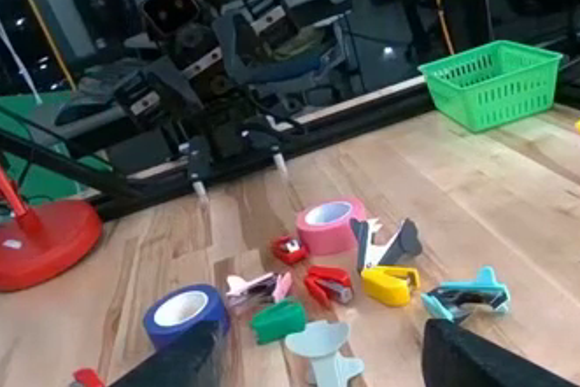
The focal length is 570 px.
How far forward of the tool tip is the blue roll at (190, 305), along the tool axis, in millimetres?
Roughly 293 mm ahead of the tips.

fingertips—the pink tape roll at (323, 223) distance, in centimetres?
That's about 39.7 cm.

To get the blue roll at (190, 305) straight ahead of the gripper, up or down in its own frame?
The gripper should go down.

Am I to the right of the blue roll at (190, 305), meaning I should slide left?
yes

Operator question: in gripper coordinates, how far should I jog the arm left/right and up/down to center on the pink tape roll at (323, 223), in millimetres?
You'd move 29 mm right and 104 mm down.

